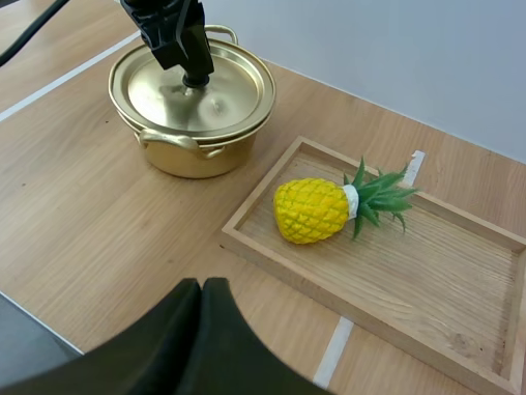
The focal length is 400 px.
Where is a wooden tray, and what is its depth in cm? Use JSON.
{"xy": [443, 288], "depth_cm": 36.3}
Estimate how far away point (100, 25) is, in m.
0.63
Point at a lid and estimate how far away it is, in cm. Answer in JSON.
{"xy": [150, 94], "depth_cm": 40.7}
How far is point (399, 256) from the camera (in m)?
0.38
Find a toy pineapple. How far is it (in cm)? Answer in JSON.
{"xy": [314, 208], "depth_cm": 34.0}
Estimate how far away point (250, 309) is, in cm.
34.4
